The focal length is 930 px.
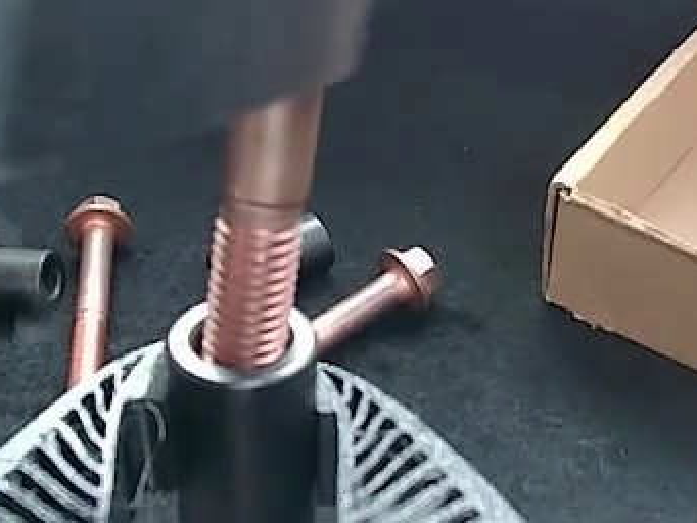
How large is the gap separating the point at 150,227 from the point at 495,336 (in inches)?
4.62

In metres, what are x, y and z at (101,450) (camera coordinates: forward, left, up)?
(0.101, 0.027, -0.021)

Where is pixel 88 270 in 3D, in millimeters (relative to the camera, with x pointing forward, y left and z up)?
(268, 76, -3)

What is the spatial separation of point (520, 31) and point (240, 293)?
302mm

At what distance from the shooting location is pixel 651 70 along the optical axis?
0.350 meters

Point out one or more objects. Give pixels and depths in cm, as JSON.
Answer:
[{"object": "black sleeve", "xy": [244, 460], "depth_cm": 11.0}]

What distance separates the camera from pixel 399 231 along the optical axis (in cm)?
29.1

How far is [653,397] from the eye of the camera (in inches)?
9.48

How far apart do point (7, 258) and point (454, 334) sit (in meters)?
0.134

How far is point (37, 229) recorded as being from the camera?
304mm

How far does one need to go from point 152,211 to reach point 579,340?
0.466 feet

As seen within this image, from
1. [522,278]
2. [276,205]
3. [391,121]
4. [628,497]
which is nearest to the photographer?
[276,205]

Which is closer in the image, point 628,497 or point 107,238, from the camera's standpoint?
point 628,497

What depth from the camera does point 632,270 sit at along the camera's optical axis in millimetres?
235

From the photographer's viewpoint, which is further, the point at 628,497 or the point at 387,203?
the point at 387,203

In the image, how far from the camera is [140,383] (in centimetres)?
11.5

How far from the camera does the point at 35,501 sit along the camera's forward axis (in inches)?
3.69

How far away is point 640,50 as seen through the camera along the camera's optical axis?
36.2cm
